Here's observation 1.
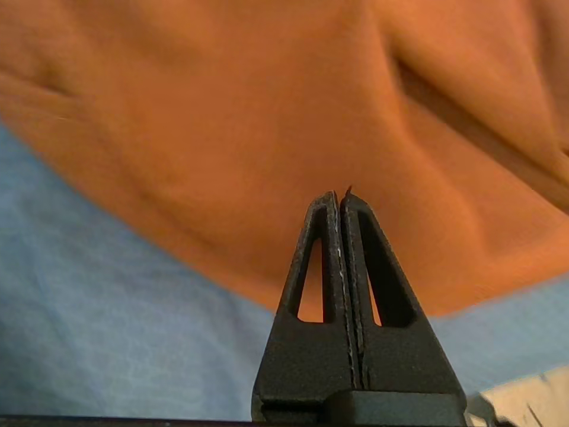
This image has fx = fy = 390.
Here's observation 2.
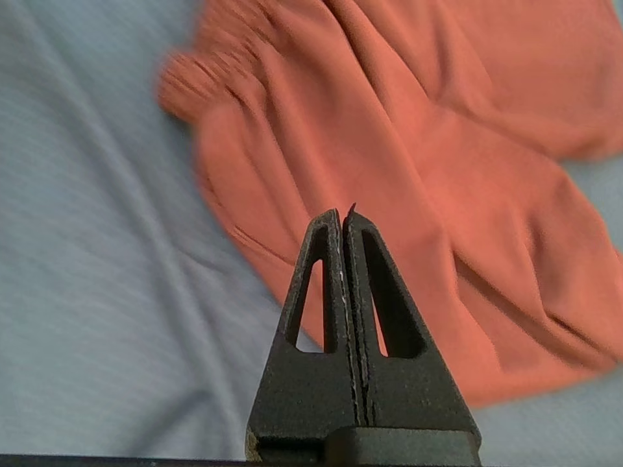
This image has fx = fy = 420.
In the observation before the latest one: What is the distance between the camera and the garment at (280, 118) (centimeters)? 15.3 centimeters from the camera.
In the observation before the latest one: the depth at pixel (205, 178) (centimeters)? 14.8 centimeters or so.
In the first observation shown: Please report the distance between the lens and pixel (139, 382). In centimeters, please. Around 16.0 centimeters.
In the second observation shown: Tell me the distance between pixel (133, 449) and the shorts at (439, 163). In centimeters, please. It's about 27.5 centimeters.
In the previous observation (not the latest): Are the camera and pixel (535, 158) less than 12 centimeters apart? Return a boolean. False
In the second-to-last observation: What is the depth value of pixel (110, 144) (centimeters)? Somewhere near 13.7 centimeters.
